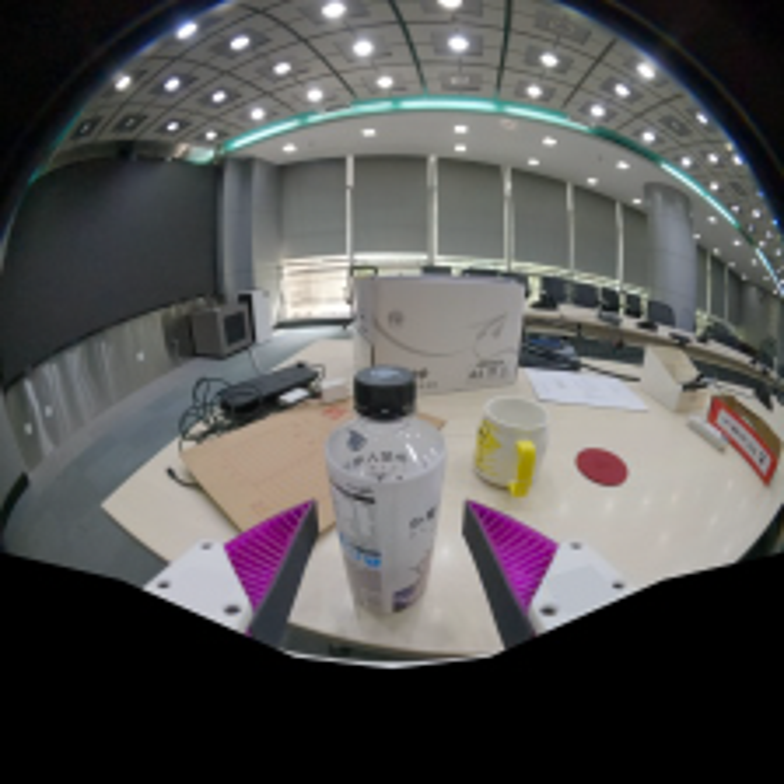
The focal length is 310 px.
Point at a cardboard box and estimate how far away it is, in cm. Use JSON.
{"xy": [449, 334], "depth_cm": 54.4}
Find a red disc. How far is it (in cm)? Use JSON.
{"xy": [600, 467], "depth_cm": 35.2}
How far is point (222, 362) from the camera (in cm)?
333.7
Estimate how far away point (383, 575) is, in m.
0.167
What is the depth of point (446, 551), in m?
0.256
